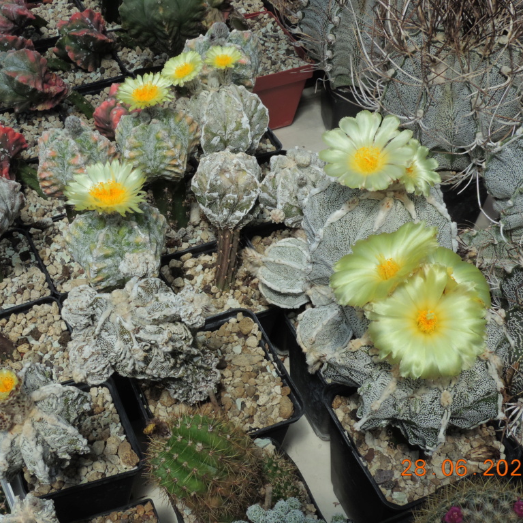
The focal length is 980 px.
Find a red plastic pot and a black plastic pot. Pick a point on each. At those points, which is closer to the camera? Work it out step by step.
Red plastic pot: at (282, 86), depth ≈ 76.1 cm
Black plastic pot: at (270, 355), depth ≈ 59.0 cm
Comparison: 59.0 < 76.1
Answer: black plastic pot
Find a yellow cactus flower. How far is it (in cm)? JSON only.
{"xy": [429, 325], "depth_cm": 44.0}
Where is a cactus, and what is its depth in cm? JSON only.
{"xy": [139, 338], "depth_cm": 49.5}
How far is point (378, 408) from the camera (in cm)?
49.0
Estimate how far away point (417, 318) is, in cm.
44.2
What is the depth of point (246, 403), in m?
0.57
